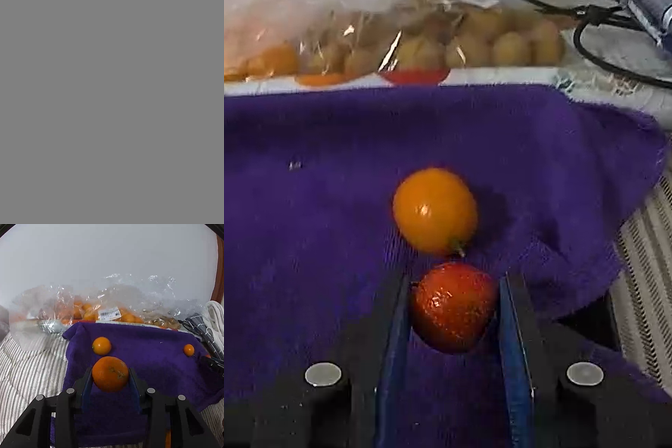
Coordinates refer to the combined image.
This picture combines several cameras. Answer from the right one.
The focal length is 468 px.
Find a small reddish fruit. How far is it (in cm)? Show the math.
Position in the image: (453, 307)
Opposite edges: (430, 346), (472, 265)
Size in pixels = √((472 − 430)² + (346 − 265)²) = 91 px
Physical size ≈ 2.2 cm
Depth = focal length × physical size ÷ size in pixels = 468 × 2.2 ÷ 91 = 11.3 cm
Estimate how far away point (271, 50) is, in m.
0.262
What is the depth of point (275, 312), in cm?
16.0
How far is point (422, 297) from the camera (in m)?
0.107
